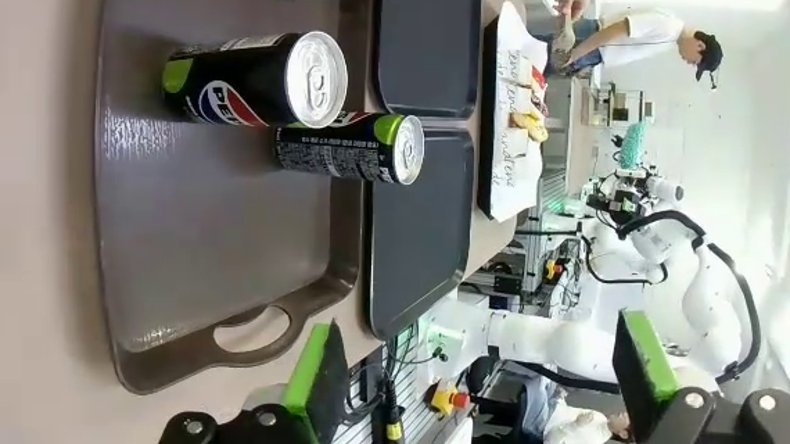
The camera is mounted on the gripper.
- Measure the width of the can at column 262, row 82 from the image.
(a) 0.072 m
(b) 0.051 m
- (b)
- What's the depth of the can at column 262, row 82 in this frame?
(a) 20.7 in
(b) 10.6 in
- (b)
